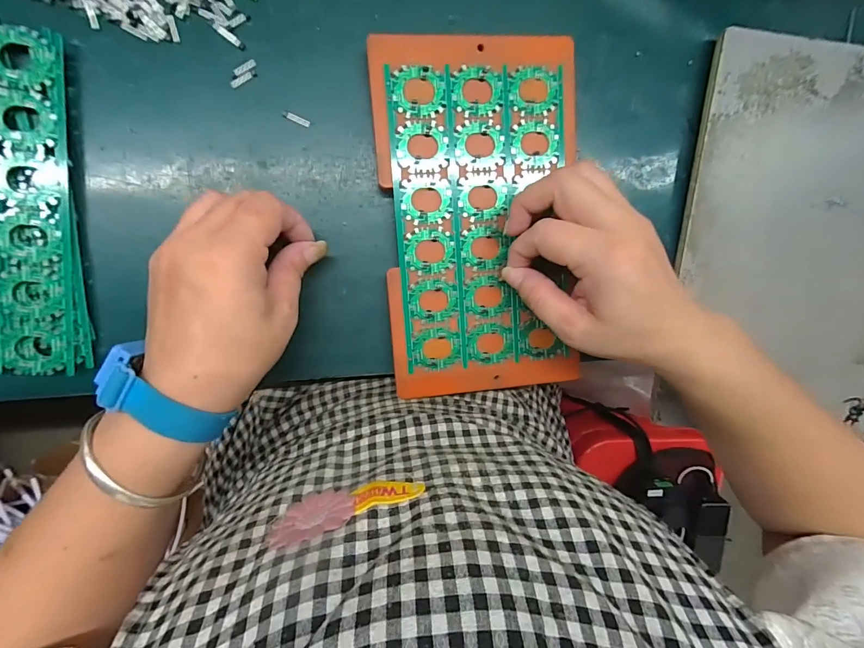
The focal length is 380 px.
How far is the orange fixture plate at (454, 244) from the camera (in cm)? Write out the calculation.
Edges: (470, 34), (475, 390)
Physical span ≈ 24.8 cm
Apparent span = √((475 - 470)² + (390 - 34)²) = 356 px
Distance = focal length × physical span / apparent span = 380 × 24.8 / 356 = 26.5 cm
